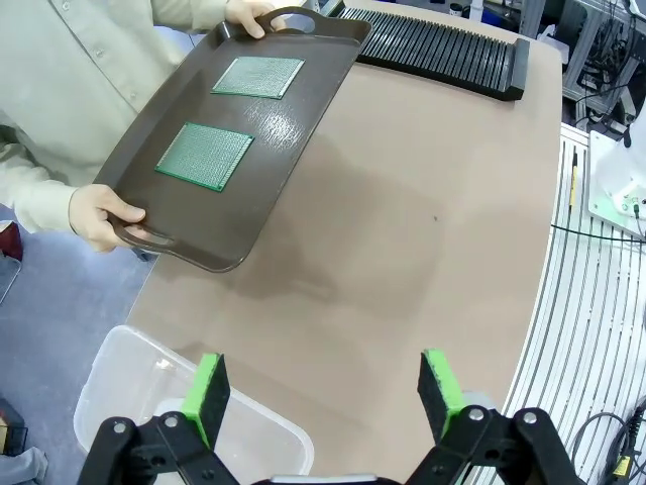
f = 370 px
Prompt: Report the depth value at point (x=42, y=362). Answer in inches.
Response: around 57.3 in

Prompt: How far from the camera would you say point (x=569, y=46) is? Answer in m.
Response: around 1.449 m

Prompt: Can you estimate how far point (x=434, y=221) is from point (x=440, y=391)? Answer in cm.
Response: around 45.4 cm

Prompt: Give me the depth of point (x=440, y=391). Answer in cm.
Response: around 11.4 cm

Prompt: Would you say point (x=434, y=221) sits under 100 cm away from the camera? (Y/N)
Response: Y

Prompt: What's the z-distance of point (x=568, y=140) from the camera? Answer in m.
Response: around 0.711 m

